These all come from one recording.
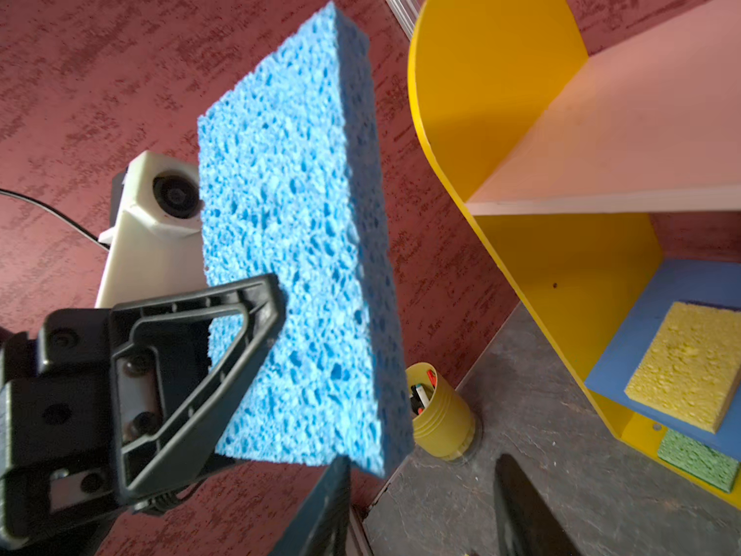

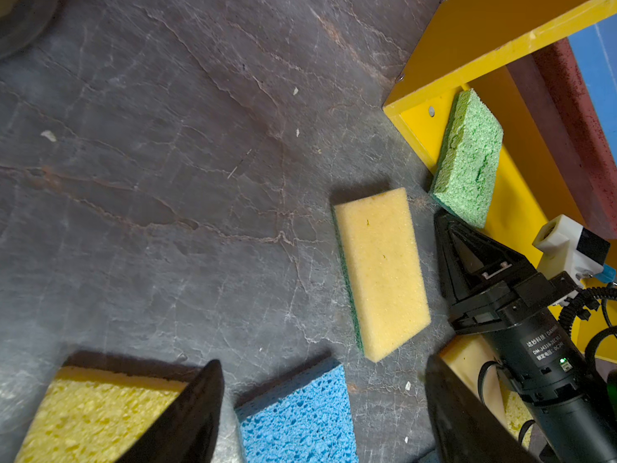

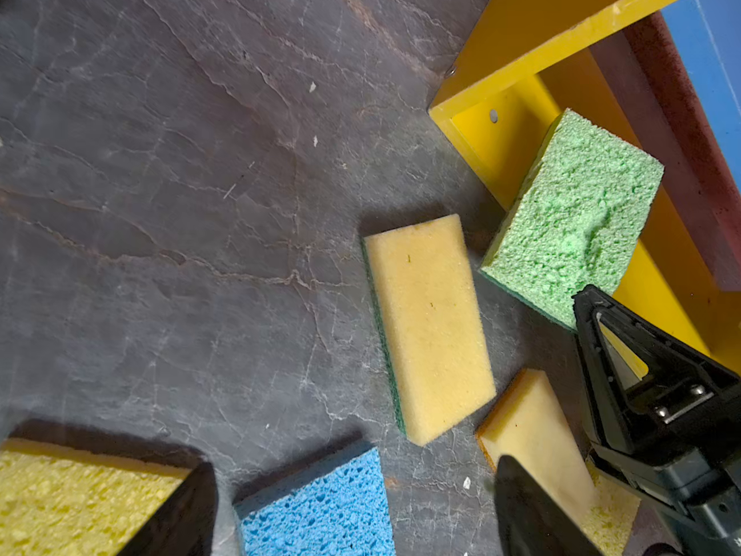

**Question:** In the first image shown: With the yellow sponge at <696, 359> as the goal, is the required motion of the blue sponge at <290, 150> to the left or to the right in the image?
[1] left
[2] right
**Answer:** [2] right

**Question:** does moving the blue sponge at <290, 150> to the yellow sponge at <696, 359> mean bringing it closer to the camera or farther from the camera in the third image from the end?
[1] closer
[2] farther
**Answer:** [2] farther

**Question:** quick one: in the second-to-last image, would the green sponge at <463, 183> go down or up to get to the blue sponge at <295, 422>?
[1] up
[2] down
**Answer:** [2] down

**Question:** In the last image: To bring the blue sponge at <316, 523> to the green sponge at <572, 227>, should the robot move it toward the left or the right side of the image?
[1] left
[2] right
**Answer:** [2] right

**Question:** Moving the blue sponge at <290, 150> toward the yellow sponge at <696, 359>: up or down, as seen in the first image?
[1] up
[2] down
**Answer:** [2] down

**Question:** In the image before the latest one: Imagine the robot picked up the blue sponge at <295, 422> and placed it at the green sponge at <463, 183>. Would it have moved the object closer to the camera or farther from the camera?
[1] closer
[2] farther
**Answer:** [2] farther

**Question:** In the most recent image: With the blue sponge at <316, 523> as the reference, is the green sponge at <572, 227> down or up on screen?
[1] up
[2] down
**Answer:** [1] up

